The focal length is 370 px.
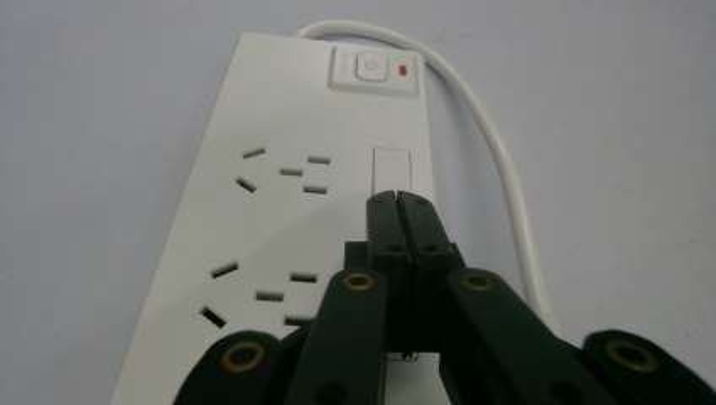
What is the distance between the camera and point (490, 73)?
0.206 metres

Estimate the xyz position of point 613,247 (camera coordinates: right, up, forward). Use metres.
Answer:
(0.108, -0.019, 0.153)

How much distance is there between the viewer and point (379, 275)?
7.3 centimetres

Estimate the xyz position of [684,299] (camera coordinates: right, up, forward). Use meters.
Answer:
(0.129, -0.038, 0.144)

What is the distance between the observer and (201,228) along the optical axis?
11.3 cm

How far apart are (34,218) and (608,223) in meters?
0.232

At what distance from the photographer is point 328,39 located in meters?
0.204

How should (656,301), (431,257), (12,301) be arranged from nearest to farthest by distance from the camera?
(431,257)
(12,301)
(656,301)

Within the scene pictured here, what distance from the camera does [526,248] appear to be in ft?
0.394

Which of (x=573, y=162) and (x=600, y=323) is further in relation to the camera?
(x=573, y=162)

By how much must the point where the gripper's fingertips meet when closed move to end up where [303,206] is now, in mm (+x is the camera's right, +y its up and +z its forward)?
(-28, 6, 7)

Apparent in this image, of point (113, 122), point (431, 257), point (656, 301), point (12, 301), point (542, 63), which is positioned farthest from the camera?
point (542, 63)

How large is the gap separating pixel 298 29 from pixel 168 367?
184 mm

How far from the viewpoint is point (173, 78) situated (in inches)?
7.10

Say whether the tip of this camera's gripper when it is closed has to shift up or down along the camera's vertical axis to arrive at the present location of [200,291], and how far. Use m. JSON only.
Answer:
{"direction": "down", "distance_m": 0.018}

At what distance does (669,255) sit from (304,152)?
0.158m

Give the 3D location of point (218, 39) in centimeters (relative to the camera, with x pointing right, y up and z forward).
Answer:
(-7.6, 8.9, 19.9)

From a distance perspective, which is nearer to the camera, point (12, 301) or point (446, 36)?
point (12, 301)

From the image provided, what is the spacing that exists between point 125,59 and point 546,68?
9.04 inches

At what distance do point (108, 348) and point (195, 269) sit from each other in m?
0.043

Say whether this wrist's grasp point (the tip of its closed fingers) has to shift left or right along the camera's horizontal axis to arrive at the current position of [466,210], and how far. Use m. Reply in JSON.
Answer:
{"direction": "right", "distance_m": 0.037}

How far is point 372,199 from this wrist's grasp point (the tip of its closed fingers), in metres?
0.010

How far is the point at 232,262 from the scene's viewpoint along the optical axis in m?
0.109

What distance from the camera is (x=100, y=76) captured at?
176 millimetres

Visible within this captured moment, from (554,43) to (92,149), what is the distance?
25.9 centimetres

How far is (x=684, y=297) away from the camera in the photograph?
14.4 cm
